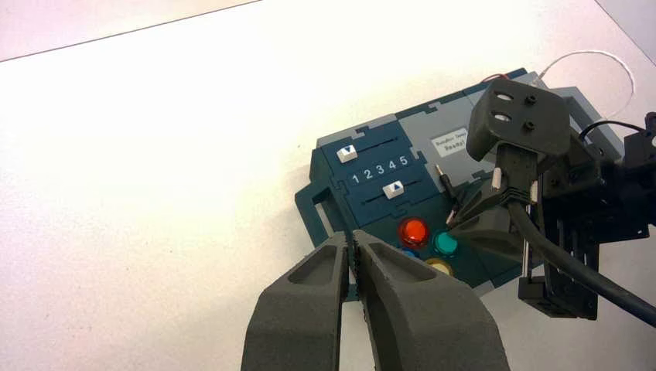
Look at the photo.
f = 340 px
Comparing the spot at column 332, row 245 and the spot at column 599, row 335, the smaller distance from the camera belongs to the spot at column 332, row 245.
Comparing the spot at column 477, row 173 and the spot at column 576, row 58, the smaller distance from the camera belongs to the spot at column 477, row 173.
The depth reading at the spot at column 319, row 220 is 34.0 centimeters.
